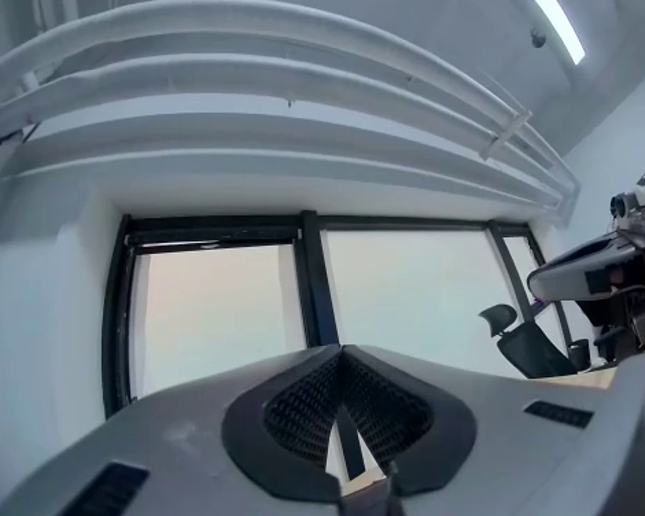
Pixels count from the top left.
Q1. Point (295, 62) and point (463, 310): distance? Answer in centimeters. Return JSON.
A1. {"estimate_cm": 148.1}

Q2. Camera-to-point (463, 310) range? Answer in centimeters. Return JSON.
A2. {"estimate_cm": 108.2}

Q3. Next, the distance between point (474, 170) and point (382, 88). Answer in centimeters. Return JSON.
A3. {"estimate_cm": 99.8}

